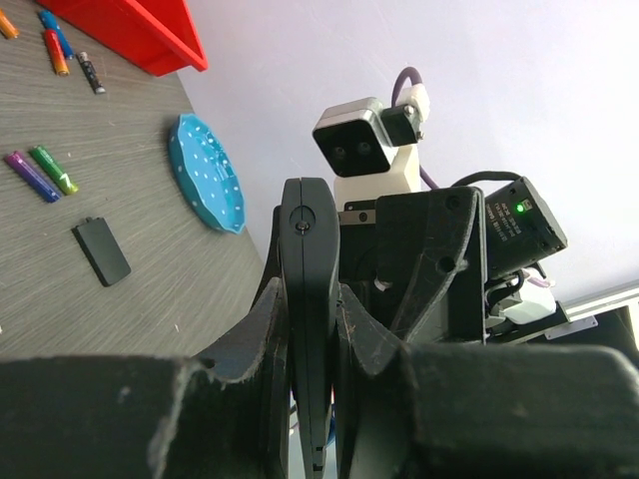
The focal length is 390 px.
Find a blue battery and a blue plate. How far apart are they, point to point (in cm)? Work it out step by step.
Blue battery: at (47, 19), depth ≈ 37.3 cm
Blue plate: at (205, 174), depth ≈ 61.9 cm
Gap across the image ≈ 13.3 cm
Depth gap = 61.9 - 37.3 = 24.6 cm
Straight-line distance = √(gap across the image² + depth gap²) = √(13.3² + 24.6²) = 28.0 cm
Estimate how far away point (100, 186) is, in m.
0.372
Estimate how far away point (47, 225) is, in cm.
29.5
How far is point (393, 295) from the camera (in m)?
0.228
